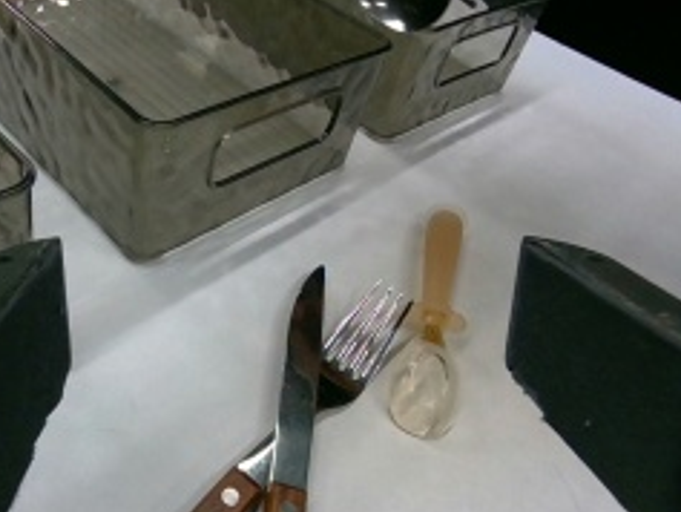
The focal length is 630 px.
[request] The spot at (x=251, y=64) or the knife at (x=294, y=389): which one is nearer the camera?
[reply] the knife at (x=294, y=389)
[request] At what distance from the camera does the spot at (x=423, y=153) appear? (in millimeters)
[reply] approximately 396 millimeters
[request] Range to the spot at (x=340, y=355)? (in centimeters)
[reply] approximately 26.5 centimeters
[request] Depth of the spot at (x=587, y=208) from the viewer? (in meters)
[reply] approximately 0.402 meters
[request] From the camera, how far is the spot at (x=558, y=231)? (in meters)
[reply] approximately 0.377 meters
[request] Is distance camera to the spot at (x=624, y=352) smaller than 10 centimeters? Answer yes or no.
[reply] yes
